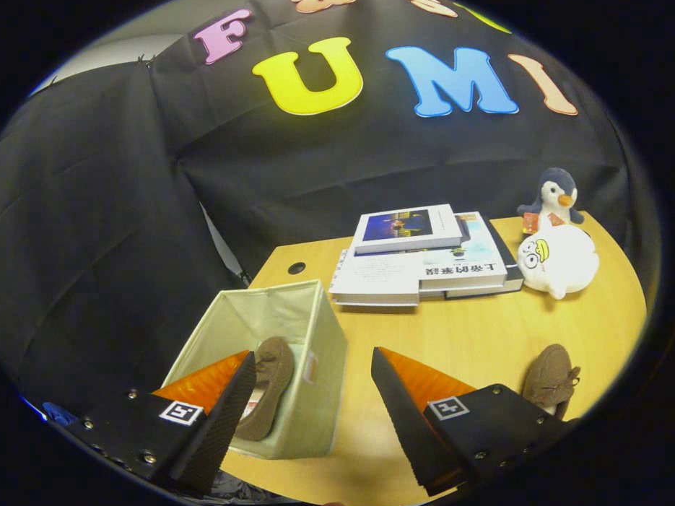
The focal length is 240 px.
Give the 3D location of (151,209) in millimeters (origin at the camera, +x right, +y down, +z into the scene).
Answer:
(-656, -189, 642)

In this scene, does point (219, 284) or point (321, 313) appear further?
point (219, 284)

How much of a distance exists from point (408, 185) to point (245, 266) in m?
0.796

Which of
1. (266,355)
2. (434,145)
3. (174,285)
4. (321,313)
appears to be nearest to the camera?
(321,313)

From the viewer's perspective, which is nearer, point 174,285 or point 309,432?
point 309,432

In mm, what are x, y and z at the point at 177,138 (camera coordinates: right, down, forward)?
(-623, -542, 683)

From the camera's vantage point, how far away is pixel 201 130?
2.172 ft

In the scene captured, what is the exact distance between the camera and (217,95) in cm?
57.5

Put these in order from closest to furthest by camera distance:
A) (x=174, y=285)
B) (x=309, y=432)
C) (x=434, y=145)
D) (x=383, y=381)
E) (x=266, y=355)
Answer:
(x=383, y=381) < (x=309, y=432) < (x=266, y=355) < (x=434, y=145) < (x=174, y=285)

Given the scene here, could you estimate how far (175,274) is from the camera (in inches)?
28.98

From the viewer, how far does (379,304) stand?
16.04 inches

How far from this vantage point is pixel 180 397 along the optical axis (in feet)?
0.224

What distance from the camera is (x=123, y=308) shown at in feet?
1.693

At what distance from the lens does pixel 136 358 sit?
50.7cm

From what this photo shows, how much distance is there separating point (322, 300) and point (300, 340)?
0.456 feet

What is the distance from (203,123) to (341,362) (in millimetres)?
953

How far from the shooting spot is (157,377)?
0.561 metres

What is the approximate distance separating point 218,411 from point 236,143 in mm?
861

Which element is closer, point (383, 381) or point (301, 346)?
point (383, 381)

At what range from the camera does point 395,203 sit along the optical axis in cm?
72.3

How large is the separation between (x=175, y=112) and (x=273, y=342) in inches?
39.67

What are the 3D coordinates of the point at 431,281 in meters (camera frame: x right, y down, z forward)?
(0.165, 0.054, 0.389)

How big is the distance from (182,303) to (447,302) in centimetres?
88.0
